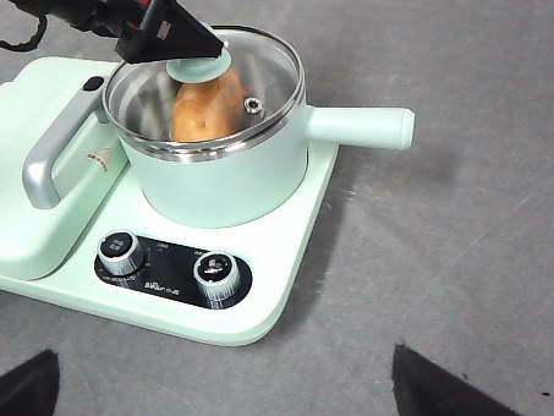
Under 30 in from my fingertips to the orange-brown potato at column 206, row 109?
yes

